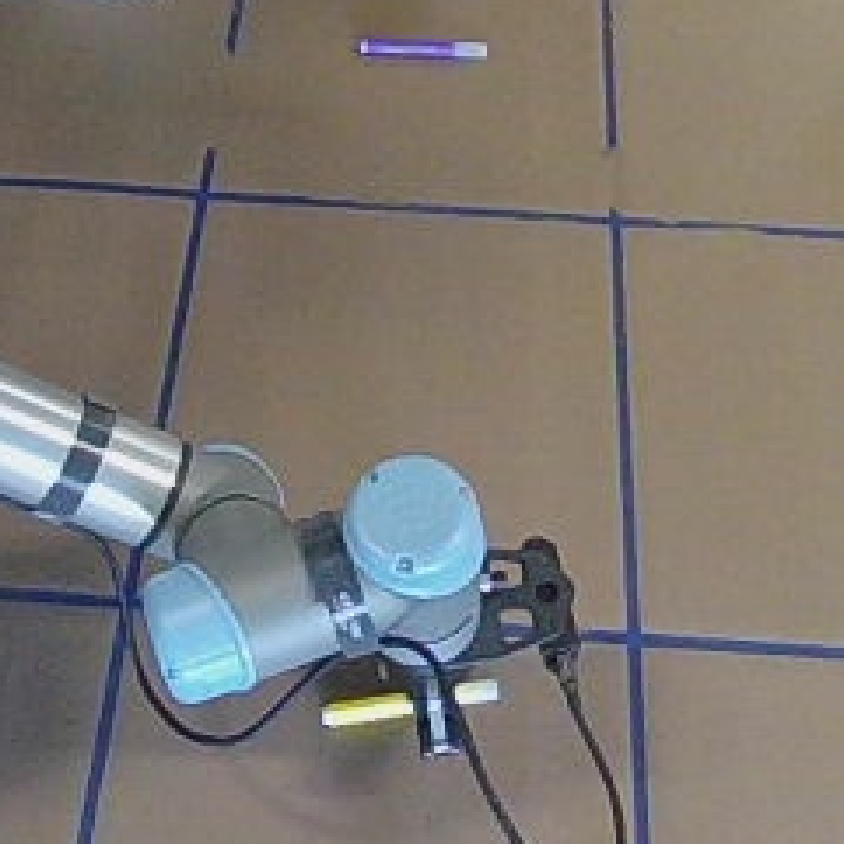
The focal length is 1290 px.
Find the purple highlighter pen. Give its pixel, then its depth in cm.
(372, 43), 136.4 cm
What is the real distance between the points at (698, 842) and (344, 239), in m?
0.586
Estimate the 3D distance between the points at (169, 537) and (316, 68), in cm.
65.1
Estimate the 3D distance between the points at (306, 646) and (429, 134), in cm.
68.2
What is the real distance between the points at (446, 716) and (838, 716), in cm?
32.2
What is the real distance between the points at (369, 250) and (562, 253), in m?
0.181
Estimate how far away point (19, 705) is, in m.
0.978
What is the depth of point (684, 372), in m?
1.146
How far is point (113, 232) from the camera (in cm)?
122.6
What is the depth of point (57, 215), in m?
1.237
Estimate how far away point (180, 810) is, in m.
0.937
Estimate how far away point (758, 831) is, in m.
0.928
